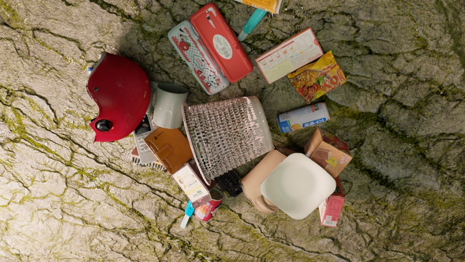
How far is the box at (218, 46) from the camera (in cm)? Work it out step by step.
Endpoints: (192, 15), (237, 81)
Actual size ≈ 20.5 cm
Apparent size = √((237 - 192)² + (81 - 15)²) = 80 px
Focal length ≈ 330 px
Depth = focal length × actual size / apparent size = 330 × 20.5 / 80 = 84.6 cm
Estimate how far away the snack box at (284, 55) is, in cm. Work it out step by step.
Endpoints: (261, 70), (317, 40)
Actual size ≈ 16.3 cm
Apparent size = √((317 - 261)² + (70 - 40)²) = 64 px
Depth = focal length × actual size / apparent size = 330 × 16.3 / 64 = 84.0 cm
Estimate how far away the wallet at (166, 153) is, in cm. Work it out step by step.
Endpoints: (155, 129), (184, 164)
Actual size ≈ 13.0 cm
Apparent size = √((184 - 155)² + (164 - 129)²) = 45 px
Depth = focal length × actual size / apparent size = 330 × 13.0 / 45 = 95.3 cm
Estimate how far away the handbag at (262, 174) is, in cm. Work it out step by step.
Endpoints: (282, 147), (262, 212)
Actual size ≈ 19.6 cm
Apparent size = √((282 - 262)² + (212 - 147)²) = 68 px
Depth = focal length × actual size / apparent size = 330 × 19.6 / 68 = 95.1 cm
